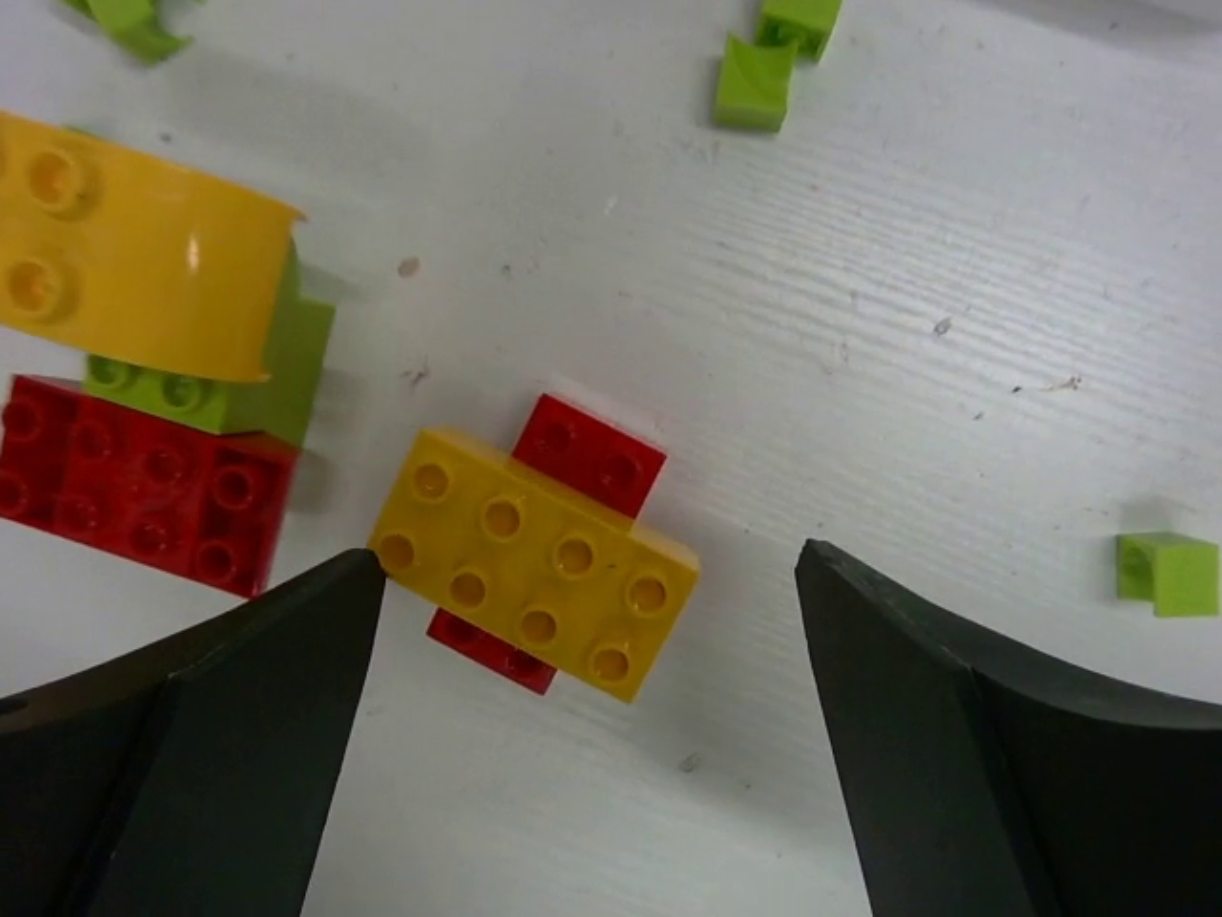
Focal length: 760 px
To grasp the yellow brick seen at x=503, y=545, the gripper must open about 3 centimeters.
The overall length of the yellow brick seen at x=503, y=545 works out to 6 centimeters.
Straight-line distance, the yellow brick seen at x=503, y=545 to the lime green brick seen at x=1165, y=568: 14 centimeters.
